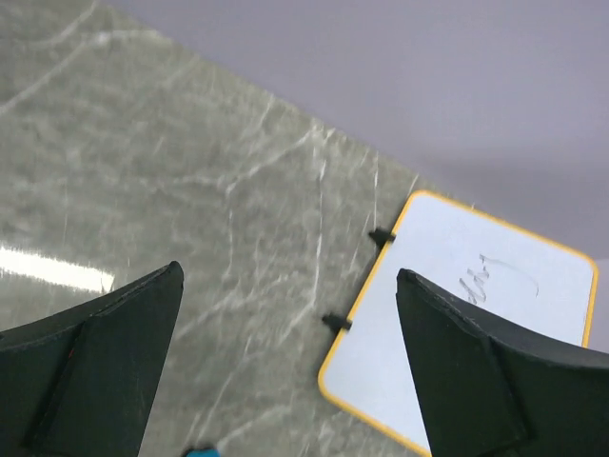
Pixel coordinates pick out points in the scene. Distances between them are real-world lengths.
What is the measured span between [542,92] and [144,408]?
1.635ft

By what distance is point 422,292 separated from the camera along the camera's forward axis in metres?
0.12

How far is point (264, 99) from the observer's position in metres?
0.51

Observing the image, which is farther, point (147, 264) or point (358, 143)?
point (358, 143)

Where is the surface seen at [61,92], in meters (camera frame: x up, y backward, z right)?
(0.144, -0.384, -0.252)

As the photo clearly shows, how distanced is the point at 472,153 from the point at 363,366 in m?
0.35

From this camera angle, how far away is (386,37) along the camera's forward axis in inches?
15.73

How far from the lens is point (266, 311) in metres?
0.46

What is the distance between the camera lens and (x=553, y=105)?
43.8 cm

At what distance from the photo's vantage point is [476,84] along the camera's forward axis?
433 mm

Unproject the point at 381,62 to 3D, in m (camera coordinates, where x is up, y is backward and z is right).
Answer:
(0.197, -0.433, 0.091)

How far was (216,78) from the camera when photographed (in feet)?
1.57

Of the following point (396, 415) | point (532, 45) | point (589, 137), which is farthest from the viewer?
point (589, 137)

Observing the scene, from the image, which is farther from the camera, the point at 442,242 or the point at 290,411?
the point at 442,242

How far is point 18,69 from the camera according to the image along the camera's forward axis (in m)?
0.37

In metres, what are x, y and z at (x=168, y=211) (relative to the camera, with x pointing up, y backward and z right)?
(0.022, -0.420, -0.151)

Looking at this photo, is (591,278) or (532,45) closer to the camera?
(532,45)

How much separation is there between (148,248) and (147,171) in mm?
87

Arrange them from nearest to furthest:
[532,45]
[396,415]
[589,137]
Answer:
[532,45] → [396,415] → [589,137]

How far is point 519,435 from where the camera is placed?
69 millimetres

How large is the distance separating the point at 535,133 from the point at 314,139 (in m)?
0.30

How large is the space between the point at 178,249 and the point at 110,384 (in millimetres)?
336

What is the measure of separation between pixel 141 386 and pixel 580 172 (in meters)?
0.65
